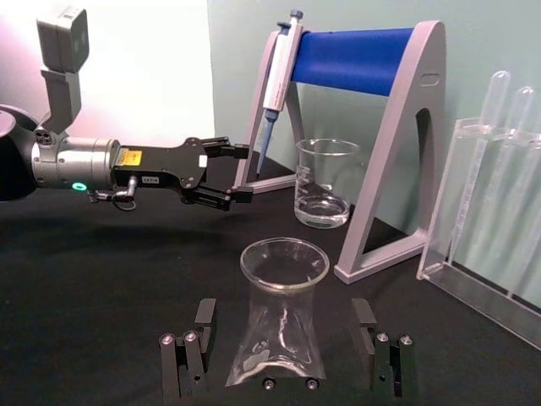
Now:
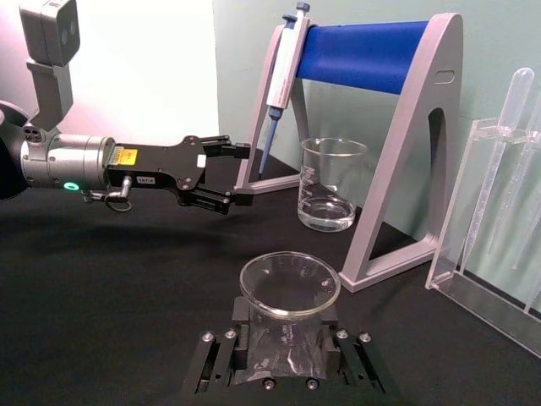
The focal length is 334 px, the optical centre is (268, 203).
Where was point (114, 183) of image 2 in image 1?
[120, 183]
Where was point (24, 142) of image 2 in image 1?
[35, 145]
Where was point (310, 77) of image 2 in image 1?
[304, 81]
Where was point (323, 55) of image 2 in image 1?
[316, 60]
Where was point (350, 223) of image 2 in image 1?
[344, 220]
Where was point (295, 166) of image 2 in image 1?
[290, 166]
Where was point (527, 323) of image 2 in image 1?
[511, 309]
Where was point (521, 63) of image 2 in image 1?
[499, 67]
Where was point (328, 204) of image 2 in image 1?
[323, 202]
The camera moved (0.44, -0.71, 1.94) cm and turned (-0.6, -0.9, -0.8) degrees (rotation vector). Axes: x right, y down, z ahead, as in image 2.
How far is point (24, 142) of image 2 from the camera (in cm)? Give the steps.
In image 1: (35, 145)
Lens distortion: small
Corrected for the turn = (35, 145) rotated by (0.6, 0.9, 0.8) degrees = (43, 139)
Disparity in x = 43 - 24 = 19 px
Pixels from centre = 43 - 268 = -225 px
Depth = (focal length * move right - pixels from centre * move ahead) / disparity = (334 * 0.44 - (-225) * 1.94) / 19 = (146.96 - (-436.5)) / 19 = 583.46 / 19 = 30.7 cm
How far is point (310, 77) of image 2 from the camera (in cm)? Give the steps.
In image 1: (304, 81)
Lens distortion: small
Corrected for the turn = (304, 81) rotated by (0.6, 0.9, 0.8) degrees = (311, 77)
Disparity in x = 311 - 310 = 1 px, too small to triangulate
Depth ≈ 43.9 cm
